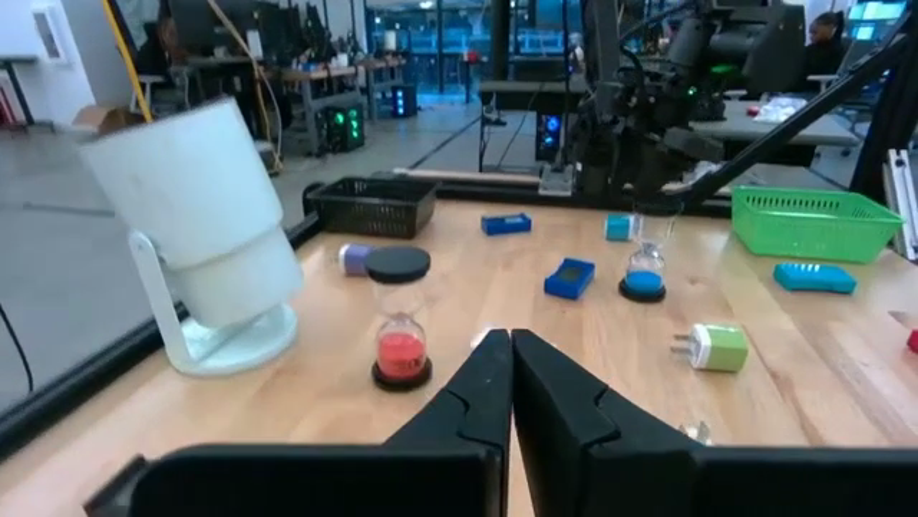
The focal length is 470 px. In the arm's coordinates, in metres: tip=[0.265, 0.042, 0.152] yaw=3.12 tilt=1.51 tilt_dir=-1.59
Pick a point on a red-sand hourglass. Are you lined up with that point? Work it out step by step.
Red-sand hourglass: at (396, 264)
Going straight down, the gripper lands: below the image
Error right in the image ≈ -0.055 m
Error up in the image ≈ 0.188 m
Image right, in the arm's axes = (cos(yaw), sin(yaw)) = (cos(3.12), sin(3.12)) = (-1.000, 0.022)
Image up, in the arm's axes = (-sin(yaw), cos(yaw)) = (-0.022, -1.000)
Move = error right × image right + error up × image up = -0.055 × (-1.000, 0.022) + 0.188 × (-0.022, -1.000) = (0.051, -0.189) m
New position = tip + move = (0.265, 0.042) + (0.051, -0.189) = (0.316, -0.147) m
Length of the move = √(0.051² + (-0.189)²) = 0.196 m
Lined up (within 0.02 m)? 0.196 ≥ 0.02, so no
